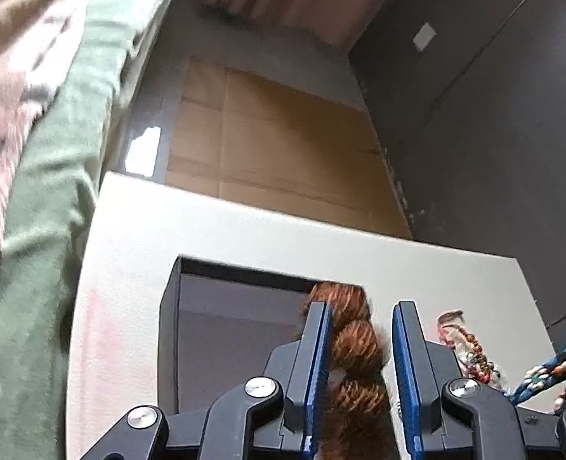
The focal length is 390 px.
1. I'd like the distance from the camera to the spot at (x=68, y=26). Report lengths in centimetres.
Estimated at 30.6 centimetres.
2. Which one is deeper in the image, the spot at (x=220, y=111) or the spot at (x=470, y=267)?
The spot at (x=220, y=111).
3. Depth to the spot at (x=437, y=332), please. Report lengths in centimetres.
Approximately 29.4 centimetres.
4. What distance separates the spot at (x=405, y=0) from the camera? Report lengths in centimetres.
Close to 128.3 centimetres.
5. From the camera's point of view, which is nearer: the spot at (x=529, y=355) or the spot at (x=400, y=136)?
Pretty sure it's the spot at (x=529, y=355).
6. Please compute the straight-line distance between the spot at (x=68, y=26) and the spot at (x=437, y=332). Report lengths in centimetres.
It's about 44.4 centimetres.
